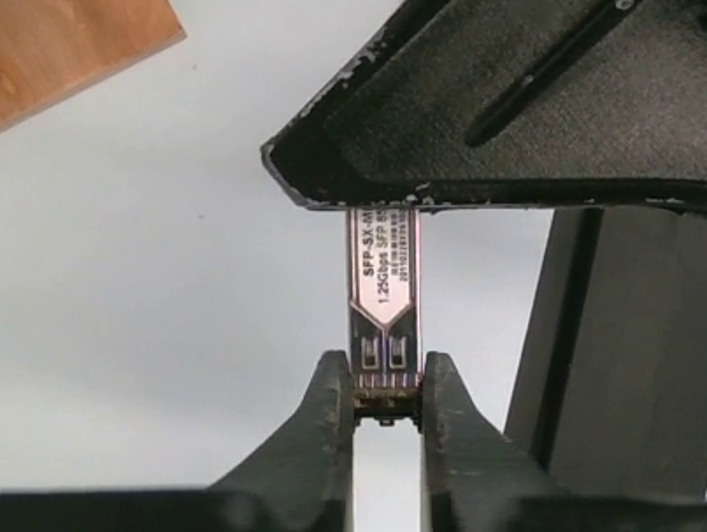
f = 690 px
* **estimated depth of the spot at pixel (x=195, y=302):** 0.44 m
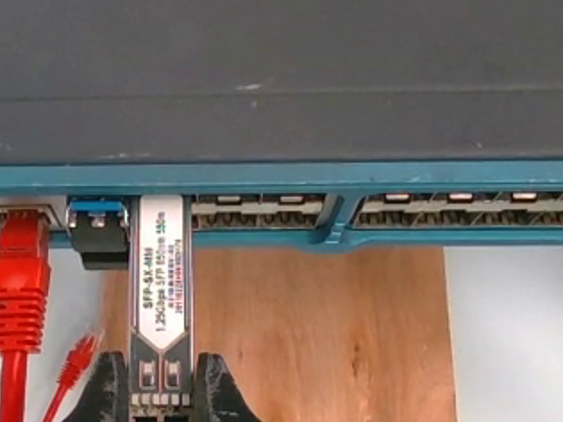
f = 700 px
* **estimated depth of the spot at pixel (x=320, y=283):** 0.45 m
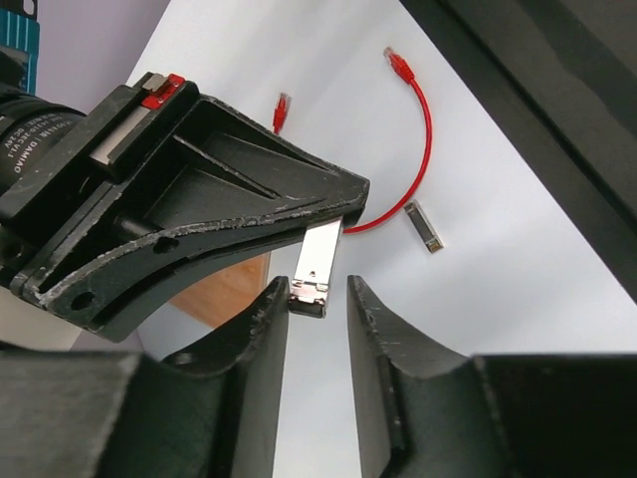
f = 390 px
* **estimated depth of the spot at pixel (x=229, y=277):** 0.56 m
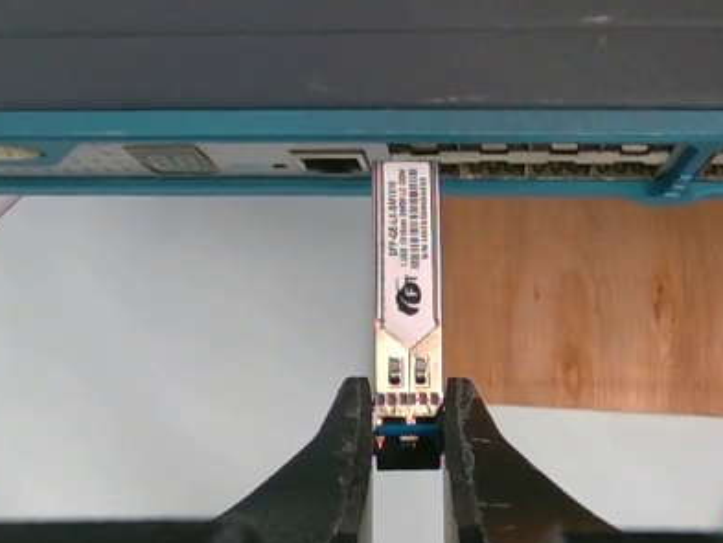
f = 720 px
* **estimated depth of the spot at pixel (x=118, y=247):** 0.49 m
